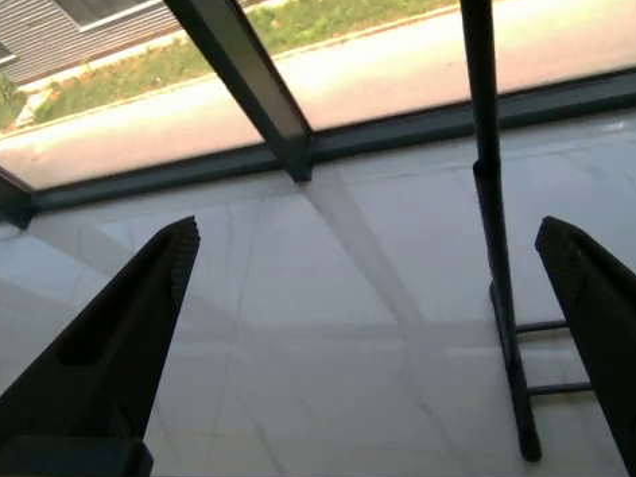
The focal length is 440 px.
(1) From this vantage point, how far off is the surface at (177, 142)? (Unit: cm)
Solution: About 121.6 centimeters.
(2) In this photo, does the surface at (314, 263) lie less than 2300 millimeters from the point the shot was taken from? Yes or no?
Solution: Yes
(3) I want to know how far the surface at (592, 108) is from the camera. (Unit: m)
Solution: It's 0.864 meters away.
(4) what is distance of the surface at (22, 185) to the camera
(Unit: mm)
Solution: I'd estimate 1403 millimeters.
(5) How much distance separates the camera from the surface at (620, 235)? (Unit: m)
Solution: The camera is 0.790 meters from the surface at (620, 235).
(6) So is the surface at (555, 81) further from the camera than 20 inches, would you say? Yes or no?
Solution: Yes
